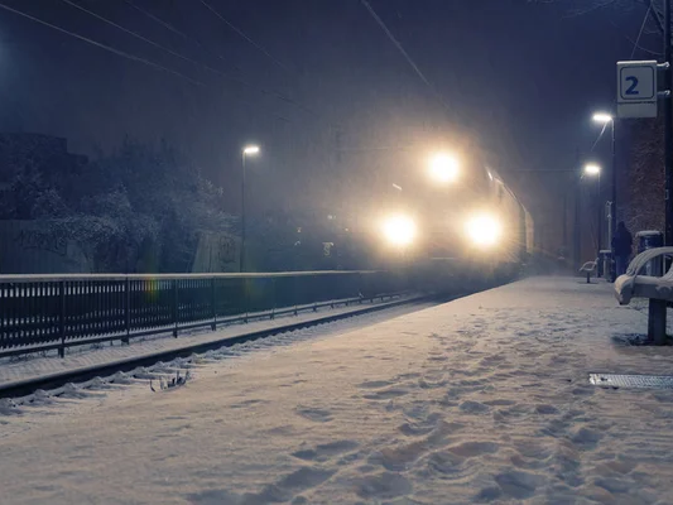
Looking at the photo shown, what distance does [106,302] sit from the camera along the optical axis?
1211 cm

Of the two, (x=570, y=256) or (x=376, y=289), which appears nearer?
(x=376, y=289)

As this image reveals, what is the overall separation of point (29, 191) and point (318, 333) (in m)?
40.0

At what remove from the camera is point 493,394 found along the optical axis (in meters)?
5.76

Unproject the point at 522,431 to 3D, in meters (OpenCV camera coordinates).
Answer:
(1.24, 1.19, 4.61)

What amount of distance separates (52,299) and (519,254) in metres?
27.8

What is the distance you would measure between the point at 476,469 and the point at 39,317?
334 inches

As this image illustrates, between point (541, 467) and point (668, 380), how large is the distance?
3.24 m

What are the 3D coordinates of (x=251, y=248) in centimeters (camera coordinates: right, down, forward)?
(-706, -37, 5779)

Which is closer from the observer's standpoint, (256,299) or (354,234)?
(256,299)

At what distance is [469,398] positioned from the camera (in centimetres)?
558

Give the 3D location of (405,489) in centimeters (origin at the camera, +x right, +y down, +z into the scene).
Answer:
(35, 120, 350)

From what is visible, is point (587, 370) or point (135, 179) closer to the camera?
point (587, 370)

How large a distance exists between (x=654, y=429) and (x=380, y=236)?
71.2 feet

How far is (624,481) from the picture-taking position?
11.9 ft

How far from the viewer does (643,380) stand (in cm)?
645

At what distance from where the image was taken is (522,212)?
35.6 metres

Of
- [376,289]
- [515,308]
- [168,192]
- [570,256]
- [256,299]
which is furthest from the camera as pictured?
[570,256]

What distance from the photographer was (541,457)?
4.05 m

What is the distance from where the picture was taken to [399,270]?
26.6 metres

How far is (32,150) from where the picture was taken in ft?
166

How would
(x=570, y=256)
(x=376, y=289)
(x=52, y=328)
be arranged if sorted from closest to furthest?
1. (x=52, y=328)
2. (x=376, y=289)
3. (x=570, y=256)

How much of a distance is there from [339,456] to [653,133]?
1701 inches
